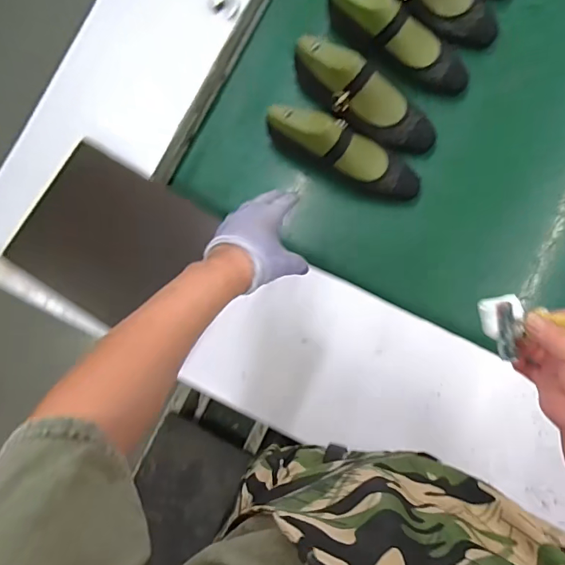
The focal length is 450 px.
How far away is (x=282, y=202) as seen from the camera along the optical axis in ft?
1.914

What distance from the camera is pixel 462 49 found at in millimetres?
780

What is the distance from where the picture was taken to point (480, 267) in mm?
773

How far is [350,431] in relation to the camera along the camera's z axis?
656mm

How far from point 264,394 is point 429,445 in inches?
10.26

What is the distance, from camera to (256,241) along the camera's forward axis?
0.534 metres

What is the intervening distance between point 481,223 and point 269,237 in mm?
436

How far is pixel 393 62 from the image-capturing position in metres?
0.769

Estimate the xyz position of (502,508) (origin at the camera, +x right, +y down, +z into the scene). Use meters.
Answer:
(0.167, 0.172, 0.307)

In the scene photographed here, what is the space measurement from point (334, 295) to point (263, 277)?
0.184 metres

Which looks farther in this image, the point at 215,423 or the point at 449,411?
the point at 215,423

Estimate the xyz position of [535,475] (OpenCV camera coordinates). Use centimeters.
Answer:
(36.5, 27.9, 58.2)

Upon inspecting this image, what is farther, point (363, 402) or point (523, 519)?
point (363, 402)

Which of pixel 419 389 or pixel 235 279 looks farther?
pixel 419 389

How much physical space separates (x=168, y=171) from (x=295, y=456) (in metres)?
0.524

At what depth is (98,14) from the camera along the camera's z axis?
88.0 cm

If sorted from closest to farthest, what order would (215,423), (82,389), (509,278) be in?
1. (82,389)
2. (509,278)
3. (215,423)

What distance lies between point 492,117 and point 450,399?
19.26 inches

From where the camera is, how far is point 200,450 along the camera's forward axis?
115.4cm

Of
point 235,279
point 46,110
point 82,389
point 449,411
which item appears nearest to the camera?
point 82,389

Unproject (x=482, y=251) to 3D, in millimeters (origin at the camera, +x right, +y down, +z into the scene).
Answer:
(362, -55, 771)

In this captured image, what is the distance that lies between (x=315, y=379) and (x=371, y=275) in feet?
0.742

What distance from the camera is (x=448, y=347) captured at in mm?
635
